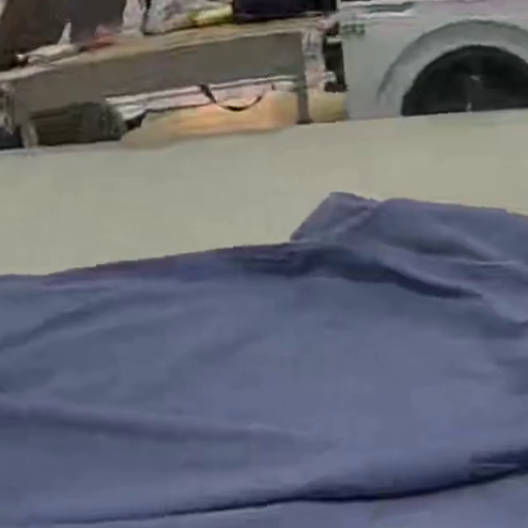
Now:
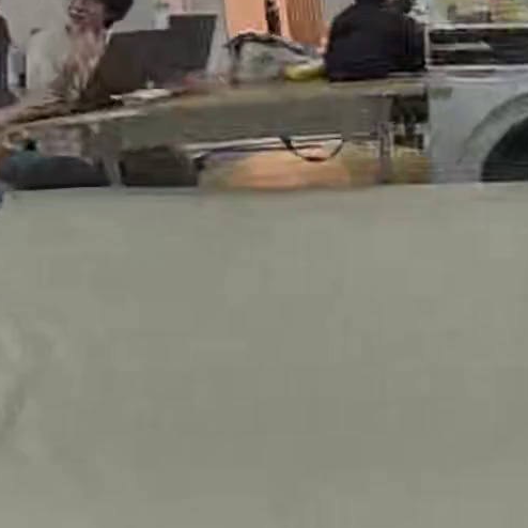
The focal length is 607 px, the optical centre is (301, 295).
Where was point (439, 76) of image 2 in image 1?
[351, 13]
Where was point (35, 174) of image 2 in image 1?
out of view
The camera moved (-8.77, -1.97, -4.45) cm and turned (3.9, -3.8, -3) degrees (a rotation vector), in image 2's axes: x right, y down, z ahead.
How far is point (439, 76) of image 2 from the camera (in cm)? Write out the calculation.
Same point in image 1: (351, 13)
Lens distortion: too large to triangulate
Depth by eye ~ 128.6 cm
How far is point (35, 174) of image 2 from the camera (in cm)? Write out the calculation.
Same point in image 1: out of view, so can't triangulate
Depth by eye ~ 164.3 cm
